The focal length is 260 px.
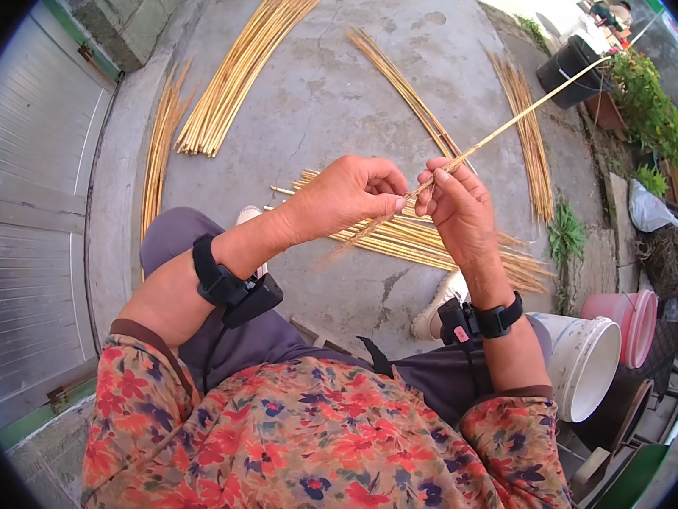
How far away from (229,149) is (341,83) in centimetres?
41.0

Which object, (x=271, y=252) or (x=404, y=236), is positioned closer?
(x=271, y=252)

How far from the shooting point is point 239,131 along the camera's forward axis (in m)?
0.686

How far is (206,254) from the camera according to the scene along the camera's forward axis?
0.693 feet

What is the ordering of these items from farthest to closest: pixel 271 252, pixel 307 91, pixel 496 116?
pixel 496 116 → pixel 307 91 → pixel 271 252

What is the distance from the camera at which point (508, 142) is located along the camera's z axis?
75.4 centimetres

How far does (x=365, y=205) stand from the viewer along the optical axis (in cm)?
22.5

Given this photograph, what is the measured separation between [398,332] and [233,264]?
594 millimetres

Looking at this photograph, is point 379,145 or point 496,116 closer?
point 379,145

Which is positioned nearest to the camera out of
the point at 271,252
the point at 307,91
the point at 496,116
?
the point at 271,252

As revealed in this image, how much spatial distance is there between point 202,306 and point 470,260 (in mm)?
275

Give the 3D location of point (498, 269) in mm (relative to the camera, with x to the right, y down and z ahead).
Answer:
(171, 17, 243)

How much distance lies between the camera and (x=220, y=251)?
20.9 centimetres

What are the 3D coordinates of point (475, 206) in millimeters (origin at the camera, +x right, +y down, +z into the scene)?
(137, -49, 234)

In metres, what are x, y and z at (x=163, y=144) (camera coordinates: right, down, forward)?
(-0.556, -0.341, 0.631)

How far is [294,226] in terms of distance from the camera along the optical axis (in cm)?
21.4

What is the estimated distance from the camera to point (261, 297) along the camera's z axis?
255mm

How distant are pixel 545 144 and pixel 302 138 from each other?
1.024 meters

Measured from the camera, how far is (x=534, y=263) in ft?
2.494

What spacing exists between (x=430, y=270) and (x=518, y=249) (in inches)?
14.18

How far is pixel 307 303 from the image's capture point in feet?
2.270

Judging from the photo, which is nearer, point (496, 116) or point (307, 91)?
point (307, 91)

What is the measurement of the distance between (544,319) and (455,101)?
0.808 meters
